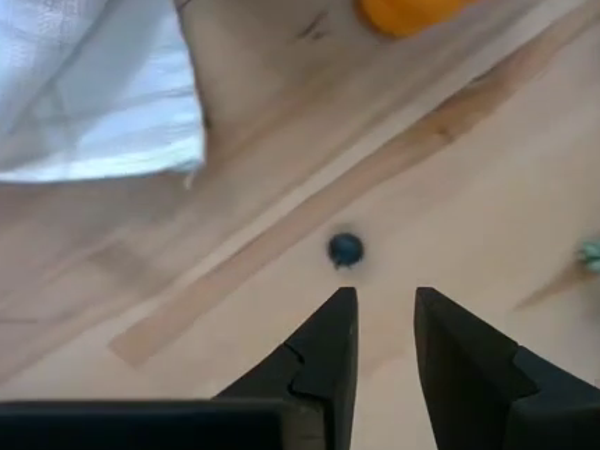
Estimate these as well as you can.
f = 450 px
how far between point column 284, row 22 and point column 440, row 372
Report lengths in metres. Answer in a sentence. Between point column 284, row 22 and point column 440, row 372, the distance is 0.129 metres.
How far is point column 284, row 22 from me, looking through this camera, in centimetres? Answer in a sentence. In camera coordinates, point column 284, row 22 has a depth of 16.0 centimetres.
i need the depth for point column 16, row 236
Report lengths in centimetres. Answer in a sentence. The camera is separated from point column 16, row 236 by 18.3 centimetres.
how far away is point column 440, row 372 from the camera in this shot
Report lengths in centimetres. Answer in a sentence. The distance between the lens and point column 440, row 372 is 8.1 centimetres.
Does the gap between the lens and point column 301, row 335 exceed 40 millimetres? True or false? true
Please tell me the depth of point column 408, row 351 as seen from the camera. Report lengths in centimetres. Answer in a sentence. Looking through the camera, point column 408, row 351 is about 21.4 centimetres away.
